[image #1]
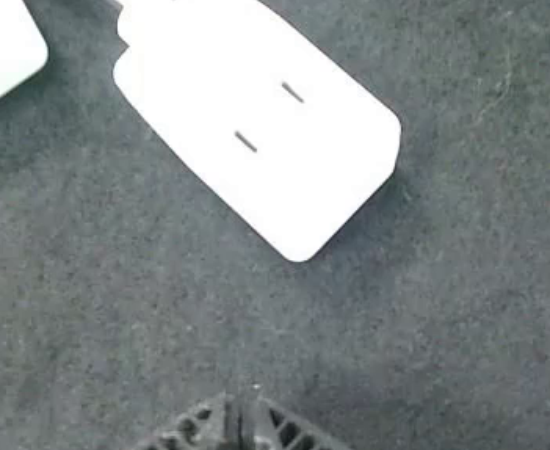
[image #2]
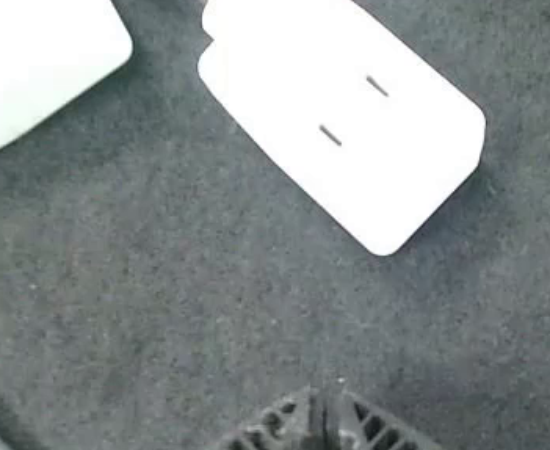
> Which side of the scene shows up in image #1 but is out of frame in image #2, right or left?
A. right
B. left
A. right
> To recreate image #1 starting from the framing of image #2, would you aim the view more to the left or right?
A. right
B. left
A. right
